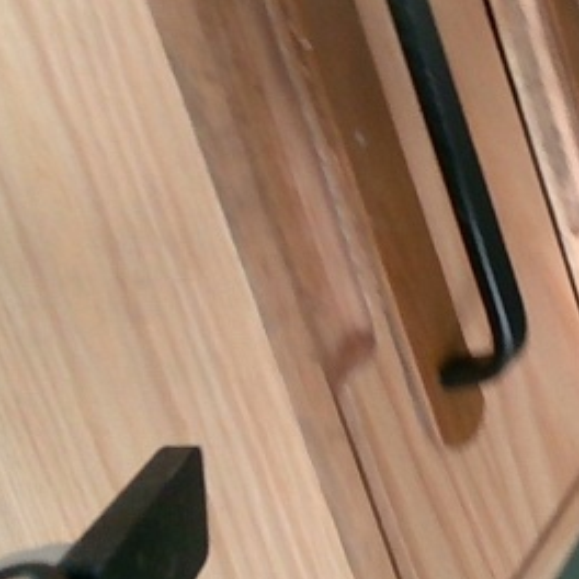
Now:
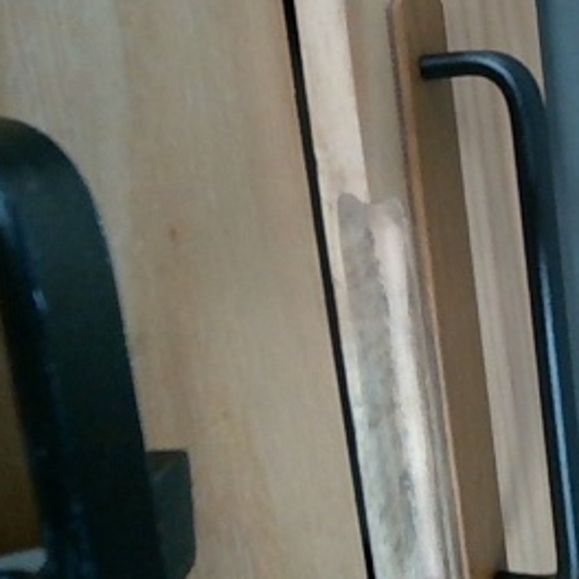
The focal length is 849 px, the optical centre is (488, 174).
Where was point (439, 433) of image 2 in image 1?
[572, 101]
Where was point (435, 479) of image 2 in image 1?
[576, 133]
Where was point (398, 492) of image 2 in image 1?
[552, 138]
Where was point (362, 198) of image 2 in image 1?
out of view
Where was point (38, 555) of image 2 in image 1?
on the gripper
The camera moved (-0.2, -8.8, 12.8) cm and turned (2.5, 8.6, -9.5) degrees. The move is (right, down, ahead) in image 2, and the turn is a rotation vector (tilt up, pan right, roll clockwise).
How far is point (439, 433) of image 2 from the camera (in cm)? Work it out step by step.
Same point in image 1: (572, 101)
Lens distortion: small
Corrected for the turn = (572, 101) rotated by (-2.5, -8.6, 9.5) degrees = (453, 143)
Shift in y = 143 - 433 = -290 px
Pixels from centre = 143 - 174 = -31 px
Depth = (focal length · move down - pixels from centre · move ahead) / shift = (849 · (-8.8) - (-31) · 12.8) / (-290) = (-7471.2 - (-396.8)) / (-290) = -7074.4 / (-290) = 24.4 cm
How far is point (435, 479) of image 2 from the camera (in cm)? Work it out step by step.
Same point in image 1: (576, 133)
Lens distortion: small
Corrected for the turn = (576, 133) rotated by (-2.5, -8.6, 9.5) degrees = (451, 175)
Shift in y = 175 - 479 = -304 px
Pixels from centre = 175 - 174 = 1 px
Depth = (focal length · move down - pixels from centre · move ahead) / shift = (849 · (-8.8) - 1 · 12.8) / (-304) = (-7471.2 - 12.8) / (-304) = -7484 / (-304) = 24.6 cm
